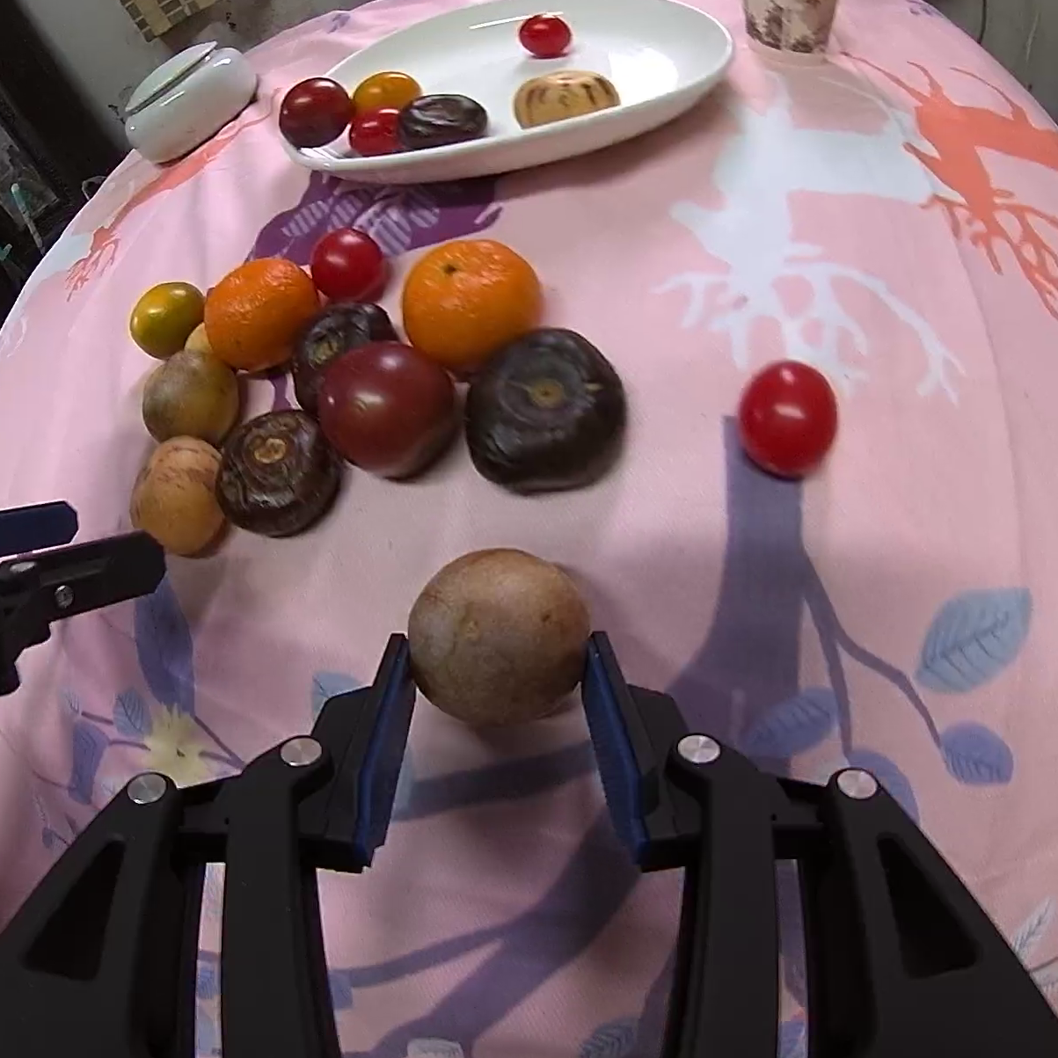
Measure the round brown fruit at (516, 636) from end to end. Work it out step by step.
Physical size: about 3.8 cm
Endpoints: (410, 646), (591, 629)
Size in pixels = sqrt((591 - 410)^2 + (646 - 629)^2) = 182 px
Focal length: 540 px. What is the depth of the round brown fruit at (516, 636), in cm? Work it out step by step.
Depth = focal length * physical size / size in pixels = 540 * 3.8 / 182 = 11.3 cm
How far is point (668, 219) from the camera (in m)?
0.180
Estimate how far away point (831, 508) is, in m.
0.130
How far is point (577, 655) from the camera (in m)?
0.109
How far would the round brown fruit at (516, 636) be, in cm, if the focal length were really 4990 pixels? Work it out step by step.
Depth = focal length * physical size / size in pixels = 4990 * 3.8 / 182 = 104.2 cm
